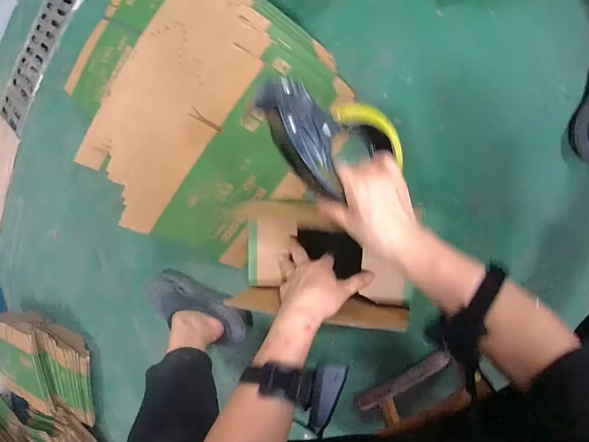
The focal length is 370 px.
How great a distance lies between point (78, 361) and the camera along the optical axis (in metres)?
0.876

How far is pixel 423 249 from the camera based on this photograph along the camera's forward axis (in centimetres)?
32.7

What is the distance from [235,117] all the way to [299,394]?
1.336 feet

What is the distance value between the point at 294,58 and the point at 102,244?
0.699 meters

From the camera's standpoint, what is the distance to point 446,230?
0.600m

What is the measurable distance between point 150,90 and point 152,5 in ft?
0.716

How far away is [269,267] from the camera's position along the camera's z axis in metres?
0.511

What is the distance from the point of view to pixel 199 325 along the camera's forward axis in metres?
0.678

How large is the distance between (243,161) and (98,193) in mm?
520

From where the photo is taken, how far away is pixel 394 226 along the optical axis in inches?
13.26

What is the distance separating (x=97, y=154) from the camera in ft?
1.937

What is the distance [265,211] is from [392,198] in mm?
213

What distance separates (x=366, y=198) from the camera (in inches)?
13.53

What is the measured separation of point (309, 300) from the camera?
14.48 inches

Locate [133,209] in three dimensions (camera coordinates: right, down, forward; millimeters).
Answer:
(-265, -20, 563)

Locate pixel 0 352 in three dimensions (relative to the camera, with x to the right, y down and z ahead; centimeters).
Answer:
(-101.1, 45.1, 90.4)

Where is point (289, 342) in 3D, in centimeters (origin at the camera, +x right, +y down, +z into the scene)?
(-0.4, 11.8, 34.1)
